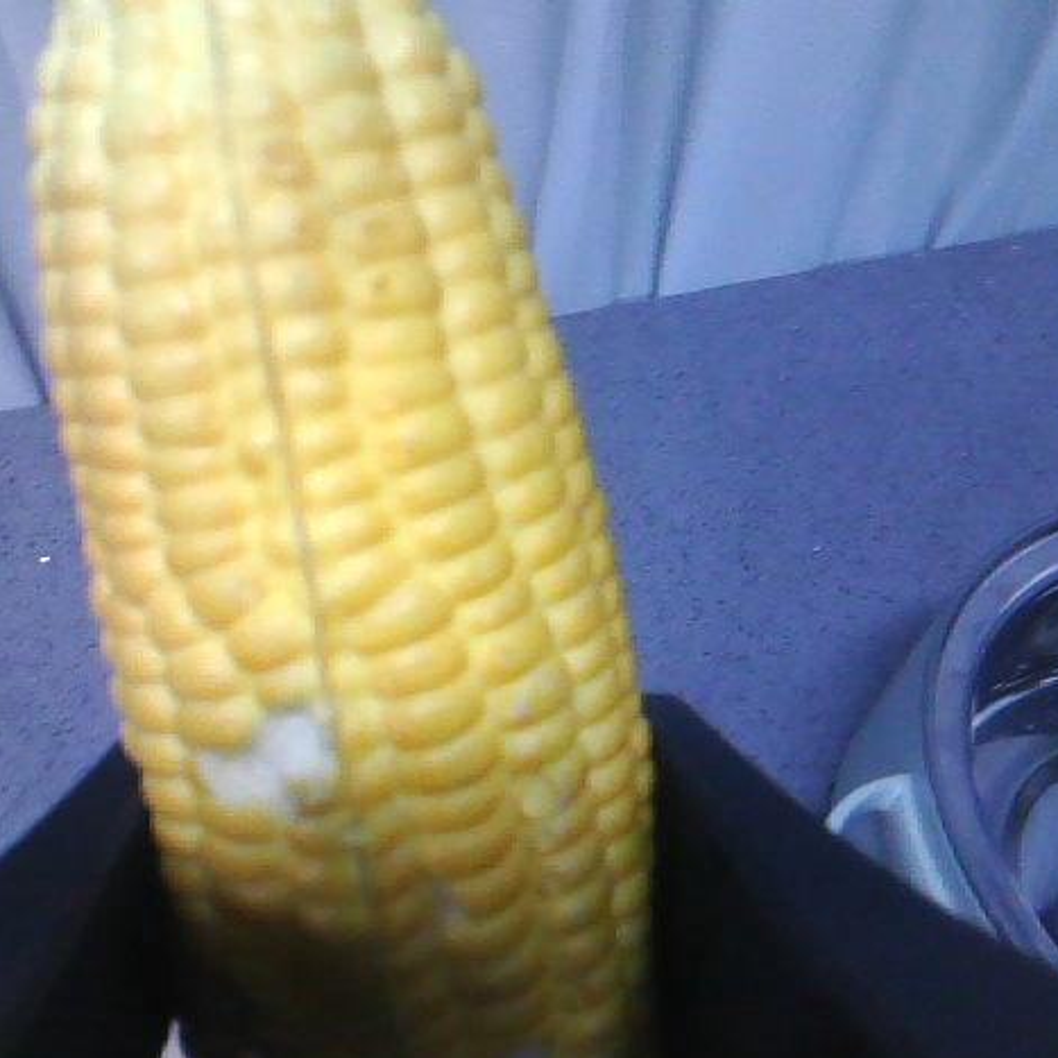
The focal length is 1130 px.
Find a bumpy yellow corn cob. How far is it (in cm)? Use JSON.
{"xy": [359, 606], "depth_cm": 8.4}
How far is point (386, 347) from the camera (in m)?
0.081
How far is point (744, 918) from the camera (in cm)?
8.0
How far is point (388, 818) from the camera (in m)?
0.084
